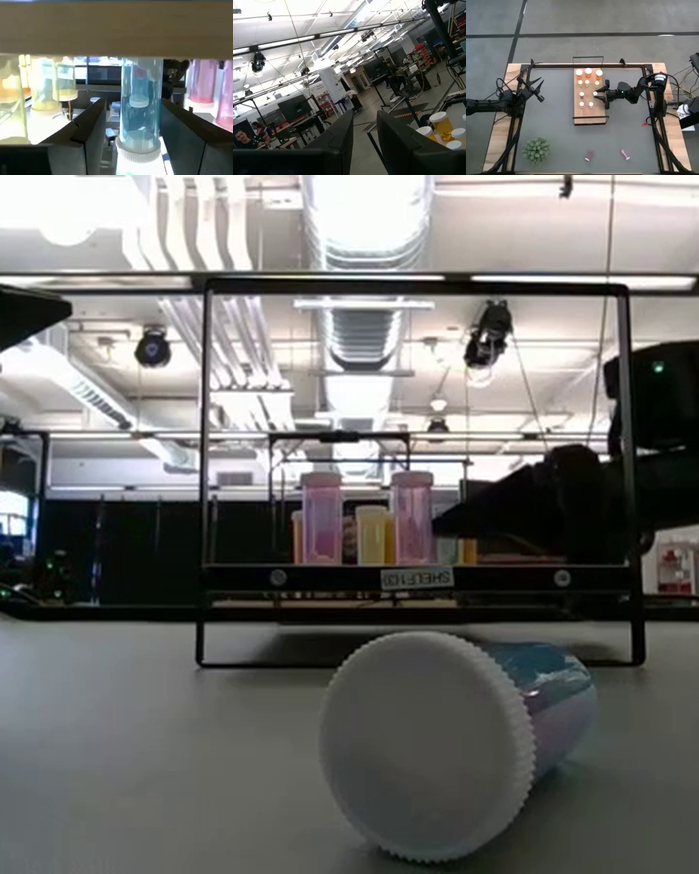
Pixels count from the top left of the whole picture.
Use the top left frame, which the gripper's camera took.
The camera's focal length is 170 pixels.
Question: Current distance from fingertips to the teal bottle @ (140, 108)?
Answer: 1.0 centimeters

